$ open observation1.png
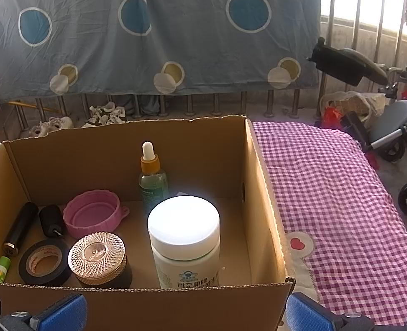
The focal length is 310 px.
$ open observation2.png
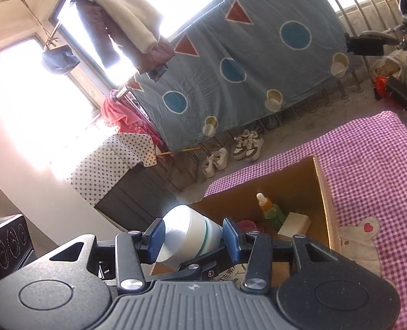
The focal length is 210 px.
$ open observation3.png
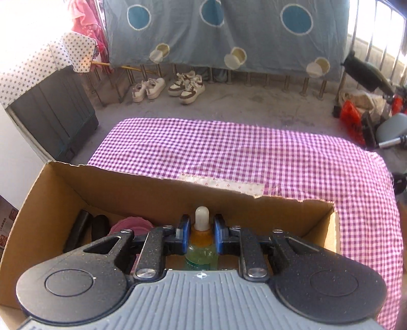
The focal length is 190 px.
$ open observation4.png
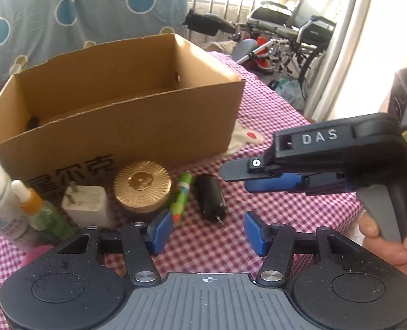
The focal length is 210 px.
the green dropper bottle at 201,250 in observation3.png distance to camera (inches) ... 5.0
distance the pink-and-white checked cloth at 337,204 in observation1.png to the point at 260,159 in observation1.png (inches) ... 6.7
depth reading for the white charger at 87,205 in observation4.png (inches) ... 6.4
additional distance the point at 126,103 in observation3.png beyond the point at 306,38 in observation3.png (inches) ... 19.1
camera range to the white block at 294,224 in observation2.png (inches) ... 12.3
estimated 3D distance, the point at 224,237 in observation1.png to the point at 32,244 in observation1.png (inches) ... 8.8
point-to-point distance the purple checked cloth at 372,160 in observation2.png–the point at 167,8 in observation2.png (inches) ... 64.4
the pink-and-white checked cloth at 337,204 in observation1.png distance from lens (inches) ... 14.5
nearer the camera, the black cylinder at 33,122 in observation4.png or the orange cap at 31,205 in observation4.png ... orange cap
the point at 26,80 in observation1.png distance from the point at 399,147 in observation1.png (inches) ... 72.5
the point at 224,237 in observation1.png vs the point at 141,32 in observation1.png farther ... point at 141,32 in observation1.png
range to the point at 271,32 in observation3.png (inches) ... 33.1
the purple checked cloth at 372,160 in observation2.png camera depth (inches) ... 11.9
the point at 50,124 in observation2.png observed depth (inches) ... 56.8
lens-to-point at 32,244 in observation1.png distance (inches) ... 12.5
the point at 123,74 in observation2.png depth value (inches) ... 70.3
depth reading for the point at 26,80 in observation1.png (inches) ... 56.1
